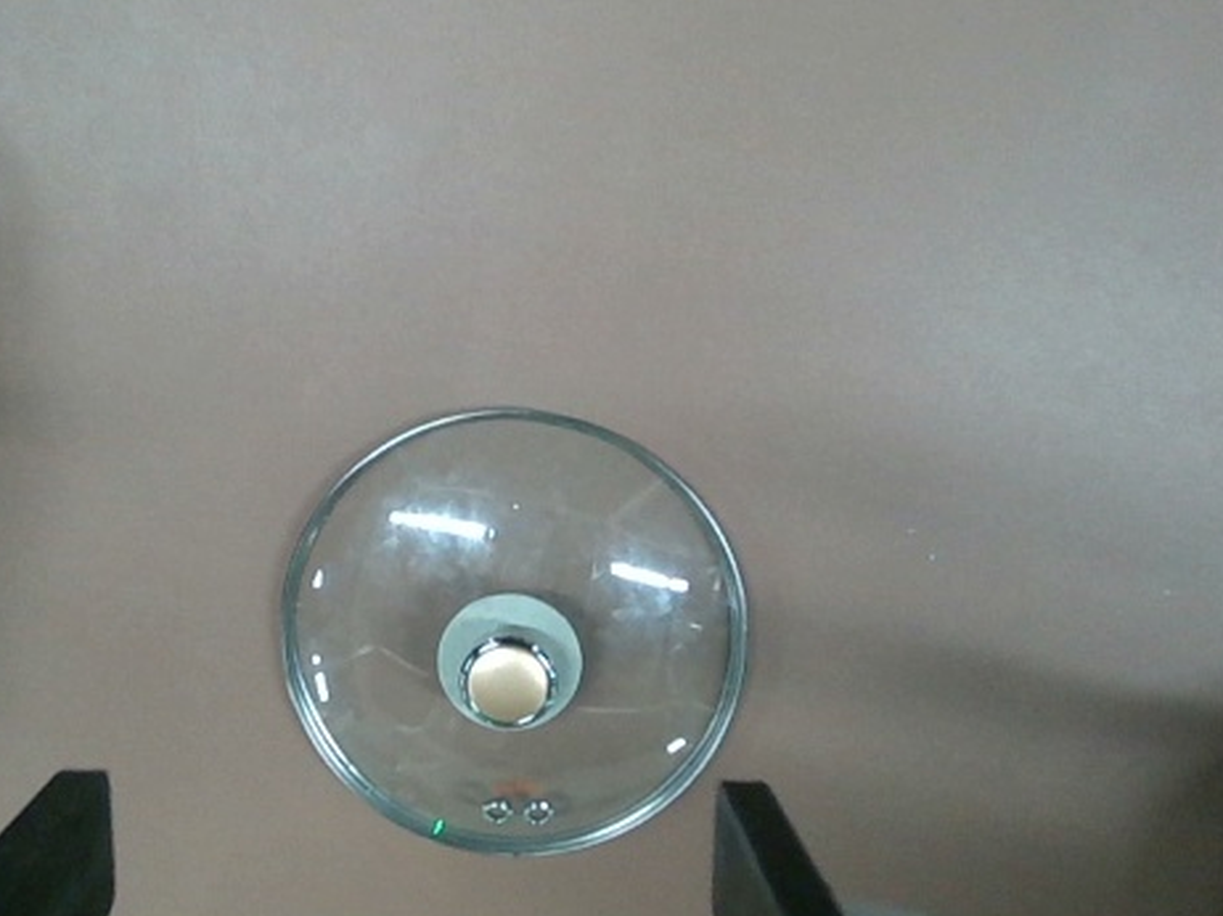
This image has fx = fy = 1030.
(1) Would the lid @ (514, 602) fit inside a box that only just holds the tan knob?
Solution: no
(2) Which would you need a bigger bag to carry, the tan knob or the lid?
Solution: the lid
